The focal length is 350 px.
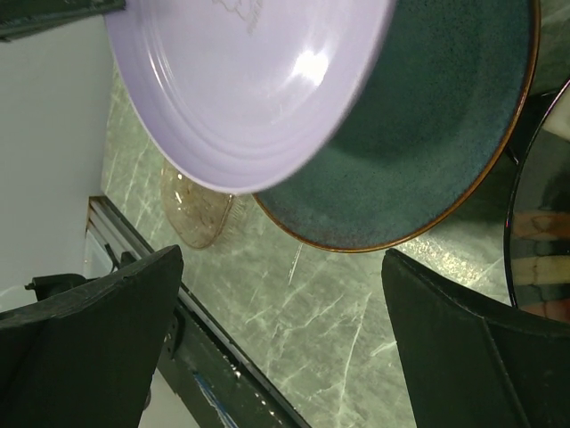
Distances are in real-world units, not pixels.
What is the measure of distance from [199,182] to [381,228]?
10.7 cm

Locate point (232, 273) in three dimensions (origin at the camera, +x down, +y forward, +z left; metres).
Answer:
(0.068, 0.388, 0.065)

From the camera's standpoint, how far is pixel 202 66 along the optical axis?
0.20m

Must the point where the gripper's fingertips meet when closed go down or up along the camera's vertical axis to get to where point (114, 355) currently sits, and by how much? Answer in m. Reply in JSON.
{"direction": "down", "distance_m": 0.021}

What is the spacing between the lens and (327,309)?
29.7 cm

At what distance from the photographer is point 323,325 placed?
300mm

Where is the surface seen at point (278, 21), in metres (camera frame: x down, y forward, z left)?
(-0.085, 0.155, 0.006)

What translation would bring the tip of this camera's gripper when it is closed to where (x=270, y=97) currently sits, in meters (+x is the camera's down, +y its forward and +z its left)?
(-0.074, 0.019, 0.005)

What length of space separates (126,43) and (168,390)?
461 mm

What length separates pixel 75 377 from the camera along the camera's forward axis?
7.8 cm

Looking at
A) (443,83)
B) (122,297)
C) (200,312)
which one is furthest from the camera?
(200,312)

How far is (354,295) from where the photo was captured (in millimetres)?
278

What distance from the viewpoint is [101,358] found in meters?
0.09

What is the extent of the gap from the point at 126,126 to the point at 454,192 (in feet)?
1.81

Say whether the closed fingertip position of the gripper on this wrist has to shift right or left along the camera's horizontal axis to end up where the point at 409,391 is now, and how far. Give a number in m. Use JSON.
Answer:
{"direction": "right", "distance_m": 0.044}

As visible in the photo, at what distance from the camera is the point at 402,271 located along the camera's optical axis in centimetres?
12.1

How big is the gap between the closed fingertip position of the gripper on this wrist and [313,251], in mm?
159

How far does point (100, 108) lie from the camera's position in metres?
0.64

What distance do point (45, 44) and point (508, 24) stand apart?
65.5 centimetres

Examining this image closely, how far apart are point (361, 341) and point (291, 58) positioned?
0.708ft

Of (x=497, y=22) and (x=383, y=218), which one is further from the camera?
(x=383, y=218)

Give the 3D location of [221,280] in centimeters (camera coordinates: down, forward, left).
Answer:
(7.9, 40.5, 8.2)

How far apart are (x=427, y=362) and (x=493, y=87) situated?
0.431 ft

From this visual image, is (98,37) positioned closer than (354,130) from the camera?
No

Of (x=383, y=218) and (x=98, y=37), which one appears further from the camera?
(x=98, y=37)

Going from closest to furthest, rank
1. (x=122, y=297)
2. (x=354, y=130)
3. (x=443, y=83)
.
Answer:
(x=122, y=297), (x=443, y=83), (x=354, y=130)

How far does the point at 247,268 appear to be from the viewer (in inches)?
14.56
